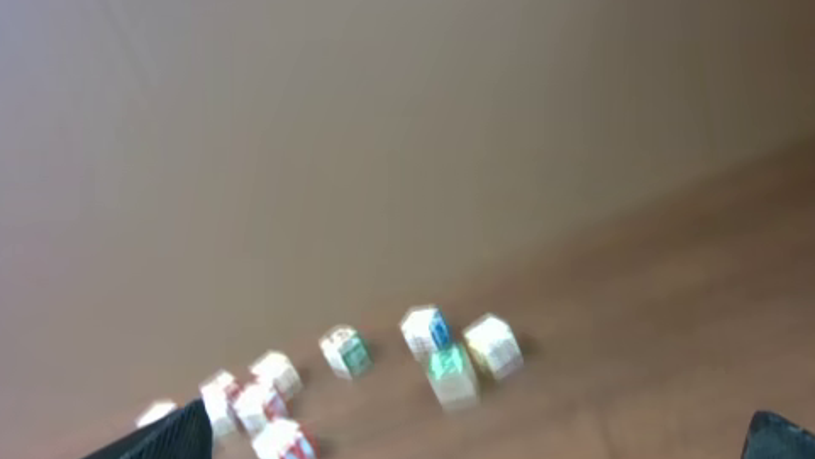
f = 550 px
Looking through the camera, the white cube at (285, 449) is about 17 inches away.
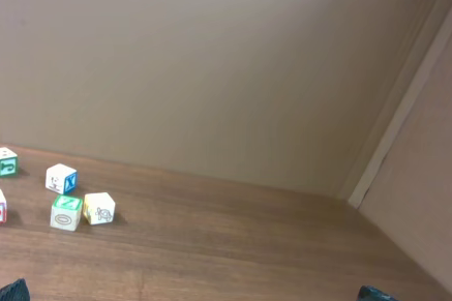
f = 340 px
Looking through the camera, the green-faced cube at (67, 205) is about 16 inches away.
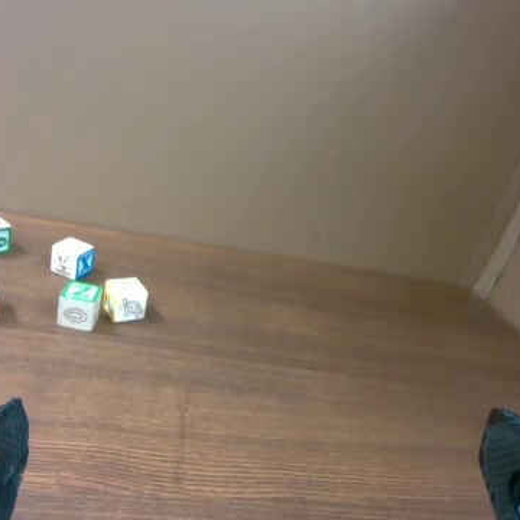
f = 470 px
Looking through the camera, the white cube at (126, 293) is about 17 inches away.
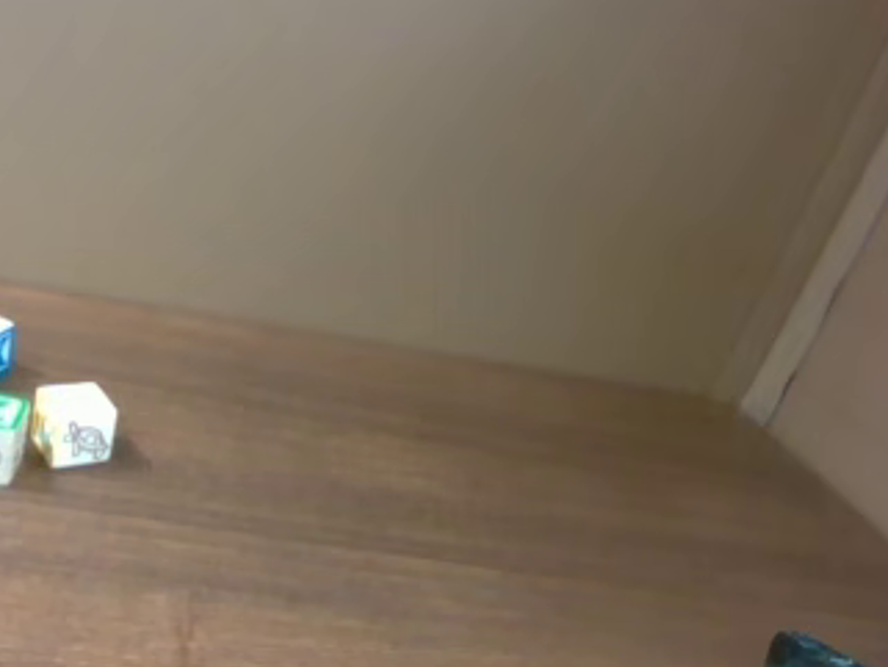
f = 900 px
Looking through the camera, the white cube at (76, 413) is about 17 inches away.
